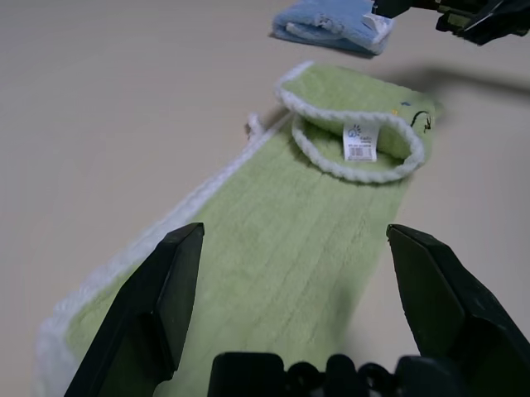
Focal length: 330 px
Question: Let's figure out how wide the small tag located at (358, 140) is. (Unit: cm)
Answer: 2.5

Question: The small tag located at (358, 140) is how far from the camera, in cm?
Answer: 23.7

